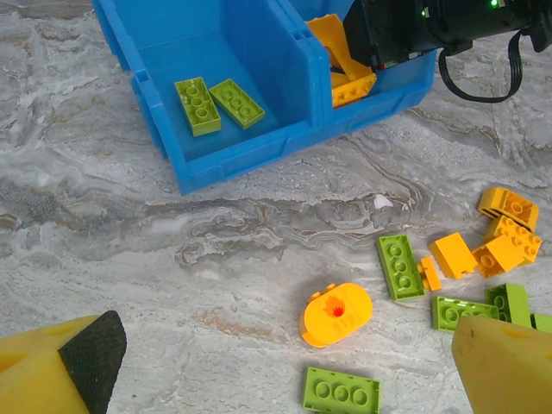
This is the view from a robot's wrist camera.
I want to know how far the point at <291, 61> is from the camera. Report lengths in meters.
0.320

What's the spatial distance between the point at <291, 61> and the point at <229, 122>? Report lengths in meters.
0.106

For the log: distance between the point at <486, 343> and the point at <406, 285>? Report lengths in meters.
0.269

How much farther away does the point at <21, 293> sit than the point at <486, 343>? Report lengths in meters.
0.211

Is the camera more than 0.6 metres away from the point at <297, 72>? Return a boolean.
False

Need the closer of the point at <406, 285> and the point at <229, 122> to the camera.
point at <406, 285>

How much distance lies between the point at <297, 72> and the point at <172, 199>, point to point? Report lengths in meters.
0.175

